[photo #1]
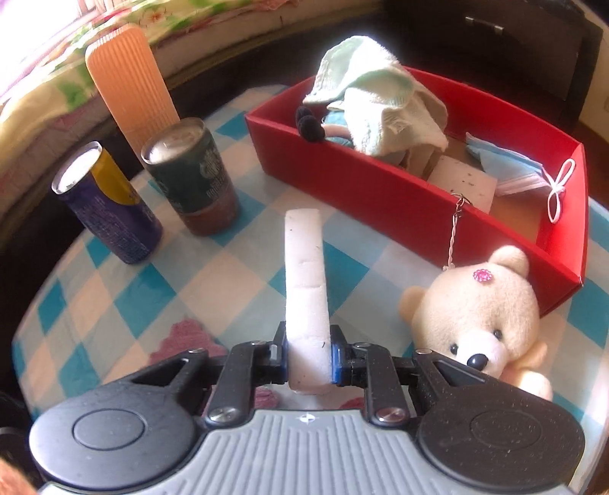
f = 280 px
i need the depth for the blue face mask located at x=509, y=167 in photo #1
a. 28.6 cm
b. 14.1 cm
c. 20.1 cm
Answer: c
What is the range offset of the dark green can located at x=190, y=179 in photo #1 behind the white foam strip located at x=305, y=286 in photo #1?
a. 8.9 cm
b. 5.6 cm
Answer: b
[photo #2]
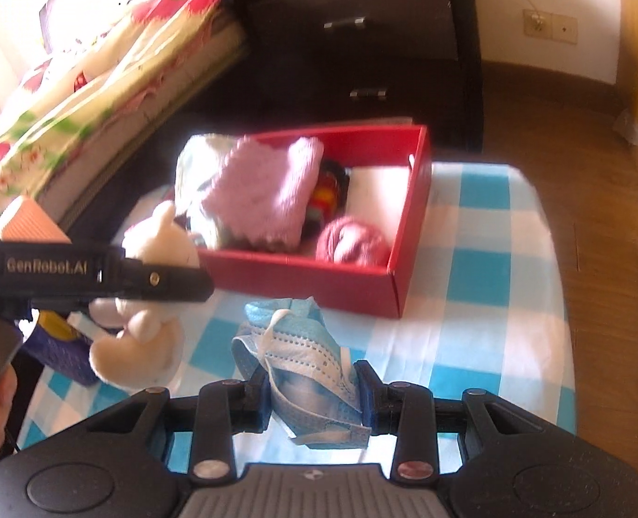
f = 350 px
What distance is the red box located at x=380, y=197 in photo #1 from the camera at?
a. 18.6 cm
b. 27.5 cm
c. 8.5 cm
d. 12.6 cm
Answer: a
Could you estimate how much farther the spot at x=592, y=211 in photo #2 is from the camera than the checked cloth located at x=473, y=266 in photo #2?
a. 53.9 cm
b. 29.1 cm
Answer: b
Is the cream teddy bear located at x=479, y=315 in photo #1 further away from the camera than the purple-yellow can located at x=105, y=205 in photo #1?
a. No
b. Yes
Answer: a
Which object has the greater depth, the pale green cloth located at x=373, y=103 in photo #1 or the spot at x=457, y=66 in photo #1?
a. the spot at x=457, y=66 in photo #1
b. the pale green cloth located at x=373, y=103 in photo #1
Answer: a
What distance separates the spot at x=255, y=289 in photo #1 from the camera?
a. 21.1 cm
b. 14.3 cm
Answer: a
